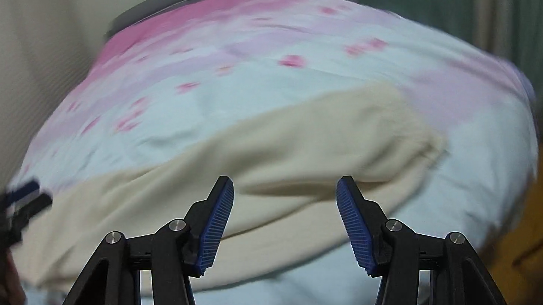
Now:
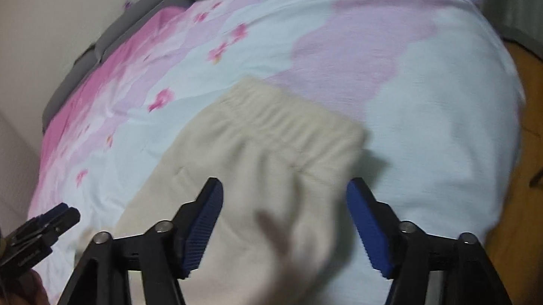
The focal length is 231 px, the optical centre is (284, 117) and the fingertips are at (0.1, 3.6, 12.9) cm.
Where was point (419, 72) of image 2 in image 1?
[483, 124]
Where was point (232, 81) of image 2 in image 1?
[365, 76]
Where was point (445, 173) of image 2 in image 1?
[480, 179]
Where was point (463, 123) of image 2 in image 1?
[496, 161]
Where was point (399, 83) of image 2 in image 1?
[470, 124]
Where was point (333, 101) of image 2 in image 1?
[433, 118]
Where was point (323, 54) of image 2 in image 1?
[433, 88]
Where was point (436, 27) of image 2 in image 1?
[501, 103]
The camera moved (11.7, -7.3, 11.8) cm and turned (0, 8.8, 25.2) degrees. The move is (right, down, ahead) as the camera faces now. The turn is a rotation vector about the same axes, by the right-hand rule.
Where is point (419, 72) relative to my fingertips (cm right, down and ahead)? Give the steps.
Same point in image 1: (483, 124)
Lens distortion: too large to triangulate
Depth by eye ≈ 19.3 cm
Right of the camera ≈ 13.1 cm
Down from the camera ≈ -4.4 cm
Offset = (right, down, depth) - fingertips = (13.1, -4.4, 19.3) - (0.1, 3.6, 12.9) = (13.0, -8.0, 6.4) cm
Between the fingers? no
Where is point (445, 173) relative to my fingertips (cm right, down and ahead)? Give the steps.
Same point in image 1: (480, 179)
Lens distortion: too large to triangulate
Depth by eye ≈ 14.3 cm
Right of the camera ≈ 12.4 cm
Down from the camera ≈ 4.3 cm
Offset = (right, down, depth) - fingertips = (12.4, 4.3, 14.3) - (0.1, 3.6, 12.9) = (12.3, 0.7, 1.4) cm
Between the fingers? no
